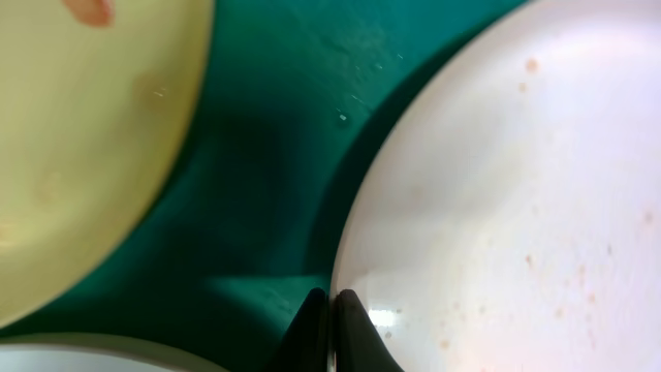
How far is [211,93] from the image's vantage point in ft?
0.305

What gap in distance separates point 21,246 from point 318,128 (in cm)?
8.9

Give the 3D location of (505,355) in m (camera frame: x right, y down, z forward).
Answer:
(0.061, 0.059, 0.117)

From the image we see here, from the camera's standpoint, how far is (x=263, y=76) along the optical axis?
0.309 ft

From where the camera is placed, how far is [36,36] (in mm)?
80

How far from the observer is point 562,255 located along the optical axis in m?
0.113

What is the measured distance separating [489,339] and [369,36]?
106 mm

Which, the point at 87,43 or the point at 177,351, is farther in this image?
the point at 177,351

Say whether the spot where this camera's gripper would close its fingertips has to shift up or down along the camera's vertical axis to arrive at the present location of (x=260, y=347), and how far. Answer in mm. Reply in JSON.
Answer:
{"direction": "down", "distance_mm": 20}

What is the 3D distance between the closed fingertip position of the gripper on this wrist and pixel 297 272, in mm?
18

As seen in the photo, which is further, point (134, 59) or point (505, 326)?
point (505, 326)

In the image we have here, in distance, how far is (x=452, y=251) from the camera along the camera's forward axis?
0.105 meters

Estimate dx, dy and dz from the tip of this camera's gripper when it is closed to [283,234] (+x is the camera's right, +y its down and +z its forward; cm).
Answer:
(-1.4, -1.9, 1.0)

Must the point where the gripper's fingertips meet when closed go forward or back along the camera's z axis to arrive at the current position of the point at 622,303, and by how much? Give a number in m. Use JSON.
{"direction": "forward", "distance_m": 0.027}

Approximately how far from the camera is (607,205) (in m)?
0.113

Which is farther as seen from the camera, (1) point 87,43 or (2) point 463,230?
(2) point 463,230

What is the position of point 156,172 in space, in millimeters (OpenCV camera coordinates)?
(-48, -4, 92)

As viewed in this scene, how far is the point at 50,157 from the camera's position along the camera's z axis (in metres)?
0.087

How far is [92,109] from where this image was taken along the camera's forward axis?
0.086 m

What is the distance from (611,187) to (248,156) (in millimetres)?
120

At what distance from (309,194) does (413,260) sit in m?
0.038

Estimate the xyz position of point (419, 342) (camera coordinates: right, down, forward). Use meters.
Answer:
(0.028, 0.051, 0.109)

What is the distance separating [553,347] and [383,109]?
0.106m

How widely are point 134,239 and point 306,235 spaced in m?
0.051

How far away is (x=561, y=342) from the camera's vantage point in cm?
12.0
